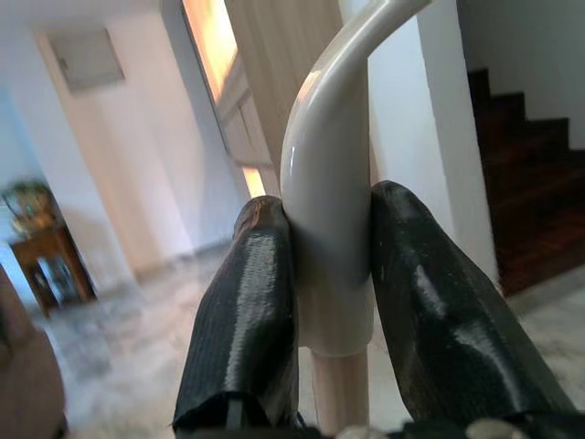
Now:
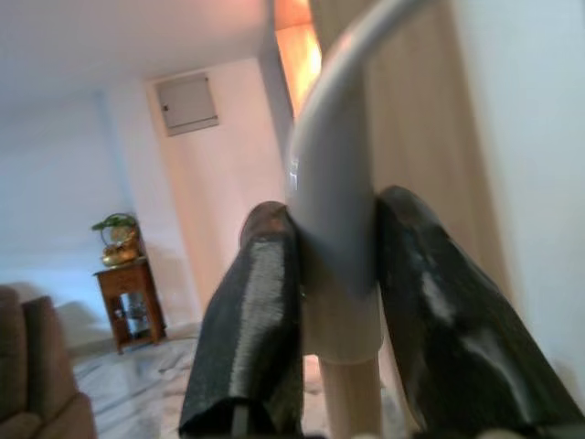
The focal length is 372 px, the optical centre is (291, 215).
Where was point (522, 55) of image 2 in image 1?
hidden
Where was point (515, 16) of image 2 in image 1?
out of view
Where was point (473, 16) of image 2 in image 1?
out of view
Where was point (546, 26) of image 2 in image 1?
out of view
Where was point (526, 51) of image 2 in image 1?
hidden
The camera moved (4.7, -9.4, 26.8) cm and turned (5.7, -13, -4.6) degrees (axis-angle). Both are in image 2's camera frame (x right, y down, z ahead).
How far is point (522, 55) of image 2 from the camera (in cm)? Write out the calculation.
Same point in image 1: hidden, so can't triangulate
Depth: about 88.6 cm
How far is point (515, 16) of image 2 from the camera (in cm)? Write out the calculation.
Same point in image 1: out of view, so can't triangulate
Depth: about 88.6 cm
